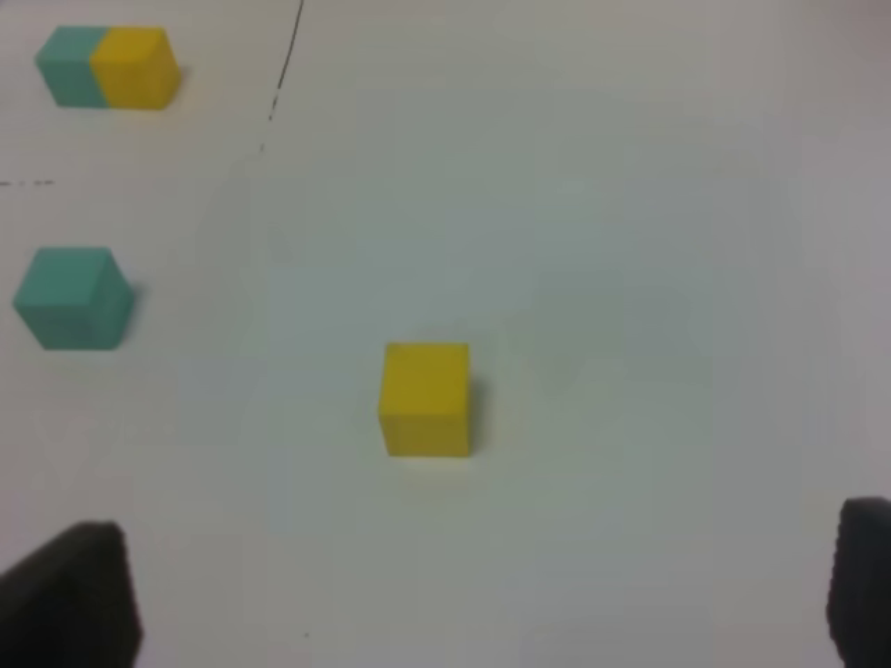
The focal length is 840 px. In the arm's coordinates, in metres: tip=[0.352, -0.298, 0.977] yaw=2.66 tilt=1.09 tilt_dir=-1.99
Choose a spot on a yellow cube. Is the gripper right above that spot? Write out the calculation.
Yellow cube: at (425, 386)
Spot straight below the gripper: below the picture
Gap right in the picture: about -0.034 m
Gap up in the picture: about 0.177 m
Picture right, in the arm's axes = (cos(yaw), sin(yaw)) = (cos(2.66), sin(2.66)) = (-0.886, 0.463)
Picture up, in the arm's axes = (-sin(yaw), cos(yaw)) = (-0.463, -0.886)
Move = gap right * picture right + gap up * picture up = -0.034 * (-0.886, 0.463) + 0.177 * (-0.463, -0.886) = (-0.052, -0.173) m
Goal = tip + move = (0.352, -0.298) + (-0.052, -0.173) = (0.300, -0.471) m
Distance to move = sqrt((-0.052)^2 + (-0.173)^2) = 0.181 m
Lined up (within 0.02 m)? 0.181 >= 0.02, so no
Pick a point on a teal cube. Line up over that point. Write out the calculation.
Teal cube: at (73, 302)
Spot straight below the gripper: below the picture
Gap right in the picture: about -0.214 m
Gap up in the picture: about 0.237 m
Picture right, in the arm's axes = (cos(yaw), sin(yaw)) = (cos(2.66), sin(2.66)) = (-0.886, 0.463)
Picture up, in the arm's axes = (-sin(yaw), cos(yaw)) = (-0.463, -0.886)
Move = gap right * picture right + gap up * picture up = -0.214 * (-0.886, 0.463) + 0.237 * (-0.463, -0.886) = (0.080, -0.309) m
Goal = tip + move = (0.352, -0.298) + (0.080, -0.309) = (0.432, -0.607) m
Distance to move = sqrt(0.080^2 + (-0.309)^2) = 0.319 m
Lined up already (within 0.02 m)? 0.319 >= 0.02, so no
